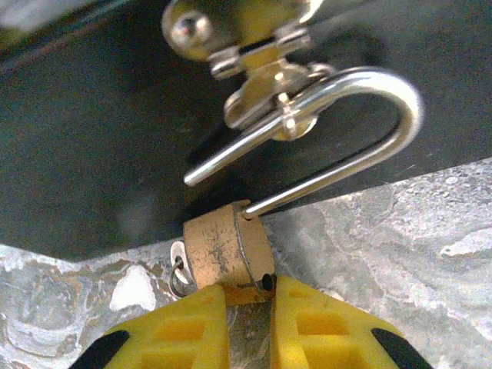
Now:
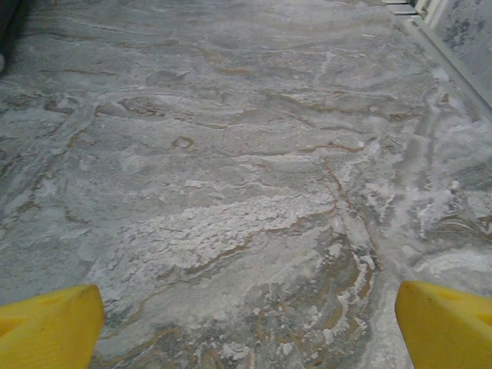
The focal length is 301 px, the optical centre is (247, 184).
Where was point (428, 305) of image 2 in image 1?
on the gripper
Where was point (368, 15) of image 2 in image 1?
out of view
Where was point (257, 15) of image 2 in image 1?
out of view
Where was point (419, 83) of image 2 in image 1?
out of view
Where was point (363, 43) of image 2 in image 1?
out of view
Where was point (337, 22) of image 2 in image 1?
out of view
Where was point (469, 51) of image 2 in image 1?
out of view
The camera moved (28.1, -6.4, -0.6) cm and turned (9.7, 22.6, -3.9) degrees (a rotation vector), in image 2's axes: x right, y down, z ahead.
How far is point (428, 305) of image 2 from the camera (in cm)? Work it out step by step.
In image 1: it moves with the camera, so can't triangulate
Depth ≈ 7.9 cm
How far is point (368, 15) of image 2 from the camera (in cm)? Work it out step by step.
In image 1: out of view, so can't triangulate
Depth ≈ 32.6 cm
